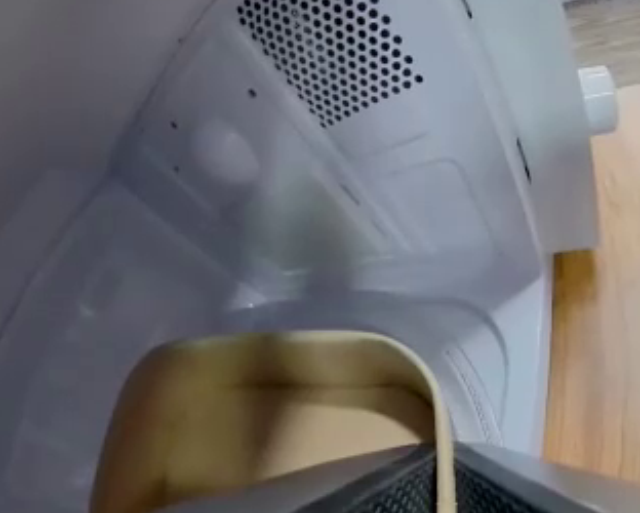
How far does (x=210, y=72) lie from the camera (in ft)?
0.457

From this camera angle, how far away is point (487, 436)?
0.347 ft

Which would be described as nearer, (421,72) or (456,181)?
(421,72)

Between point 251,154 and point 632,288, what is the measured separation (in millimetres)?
238

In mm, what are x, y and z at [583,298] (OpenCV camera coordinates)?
(163, 24, 145)

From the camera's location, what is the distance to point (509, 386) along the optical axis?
11.2 cm

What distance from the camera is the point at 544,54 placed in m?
0.096

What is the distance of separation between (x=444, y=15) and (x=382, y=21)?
0.065ft

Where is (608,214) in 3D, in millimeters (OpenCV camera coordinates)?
(207, -39, 163)

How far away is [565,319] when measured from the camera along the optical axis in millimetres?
148

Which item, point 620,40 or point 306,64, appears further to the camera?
point 620,40

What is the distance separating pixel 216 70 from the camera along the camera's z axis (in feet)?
0.450

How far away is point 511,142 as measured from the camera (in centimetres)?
11.1

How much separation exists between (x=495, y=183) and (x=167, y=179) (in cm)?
21.3

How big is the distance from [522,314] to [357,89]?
127 mm

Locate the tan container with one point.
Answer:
(259, 419)

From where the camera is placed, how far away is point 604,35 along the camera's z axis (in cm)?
159.5
